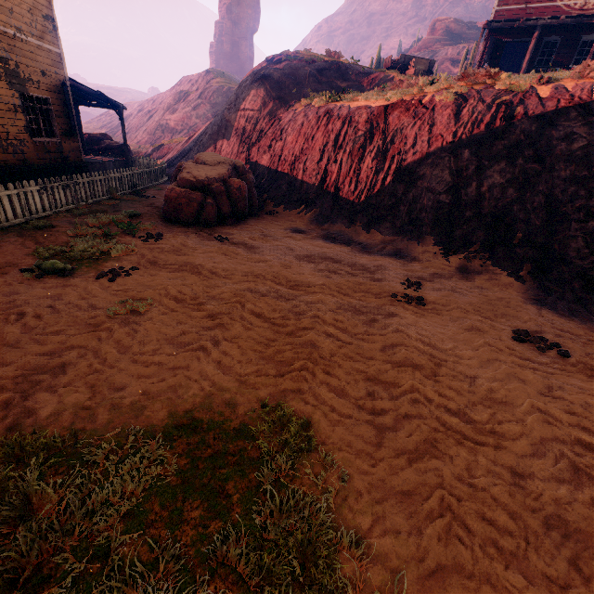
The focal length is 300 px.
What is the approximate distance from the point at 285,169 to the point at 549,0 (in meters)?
21.6

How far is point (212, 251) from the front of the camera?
24.8 feet

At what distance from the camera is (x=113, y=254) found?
6492 millimetres

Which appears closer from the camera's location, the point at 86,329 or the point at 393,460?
the point at 393,460

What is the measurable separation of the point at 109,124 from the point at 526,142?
79.3 m

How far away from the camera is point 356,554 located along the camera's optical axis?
83.0 inches

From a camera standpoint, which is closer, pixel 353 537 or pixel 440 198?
pixel 353 537

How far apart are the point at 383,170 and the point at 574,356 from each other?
338 inches

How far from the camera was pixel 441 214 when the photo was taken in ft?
31.6

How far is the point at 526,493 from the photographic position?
263 cm

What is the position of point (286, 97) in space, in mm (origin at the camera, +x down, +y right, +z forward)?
(-11720, -628, 17484)

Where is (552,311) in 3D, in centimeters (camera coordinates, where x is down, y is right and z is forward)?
(31, 548, 636)

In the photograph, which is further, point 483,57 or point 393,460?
point 483,57

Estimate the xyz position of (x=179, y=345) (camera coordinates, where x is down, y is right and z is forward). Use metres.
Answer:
(0.66, -1.60, 4.04)

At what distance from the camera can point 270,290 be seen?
19.1 feet

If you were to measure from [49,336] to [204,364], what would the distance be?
2130 millimetres

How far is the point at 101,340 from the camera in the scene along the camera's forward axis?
3941 millimetres

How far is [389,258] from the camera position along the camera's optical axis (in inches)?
336

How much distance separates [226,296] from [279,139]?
12530 mm

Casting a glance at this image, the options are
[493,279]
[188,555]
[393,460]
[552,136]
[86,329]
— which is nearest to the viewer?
[188,555]

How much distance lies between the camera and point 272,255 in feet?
25.4

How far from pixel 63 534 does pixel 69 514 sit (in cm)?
11

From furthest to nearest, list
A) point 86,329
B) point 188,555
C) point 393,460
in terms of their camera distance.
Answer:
point 86,329 → point 393,460 → point 188,555
